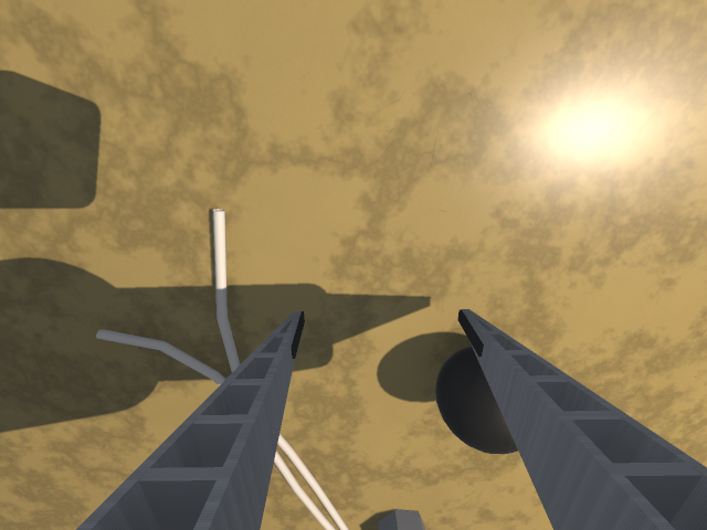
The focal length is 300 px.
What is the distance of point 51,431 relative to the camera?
0.484ft

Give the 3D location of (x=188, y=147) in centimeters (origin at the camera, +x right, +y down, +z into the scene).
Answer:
(-5.6, -4.0, 10.3)

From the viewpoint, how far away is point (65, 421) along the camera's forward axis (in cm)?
14.6

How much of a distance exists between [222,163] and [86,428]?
0.491ft

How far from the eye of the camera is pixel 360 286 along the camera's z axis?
0.408 ft

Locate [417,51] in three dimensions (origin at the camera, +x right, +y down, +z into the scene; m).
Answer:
(0.020, -0.067, 0.095)

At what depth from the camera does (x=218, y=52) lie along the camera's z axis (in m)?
0.09

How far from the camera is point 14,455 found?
6.01 inches

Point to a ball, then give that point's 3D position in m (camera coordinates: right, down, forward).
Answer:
(472, 405), at (0.042, 0.050, 0.107)

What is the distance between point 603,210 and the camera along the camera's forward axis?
11.6 cm

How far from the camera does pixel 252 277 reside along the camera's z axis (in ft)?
0.40

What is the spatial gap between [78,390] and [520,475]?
0.762 feet

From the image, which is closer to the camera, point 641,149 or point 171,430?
point 641,149

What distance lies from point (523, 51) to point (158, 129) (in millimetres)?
121

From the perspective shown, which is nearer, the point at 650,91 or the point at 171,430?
the point at 650,91

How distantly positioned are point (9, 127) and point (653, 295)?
0.823ft

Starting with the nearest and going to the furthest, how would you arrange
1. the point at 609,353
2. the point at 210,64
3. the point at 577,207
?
1. the point at 210,64
2. the point at 577,207
3. the point at 609,353

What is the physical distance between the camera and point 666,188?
11.3 centimetres
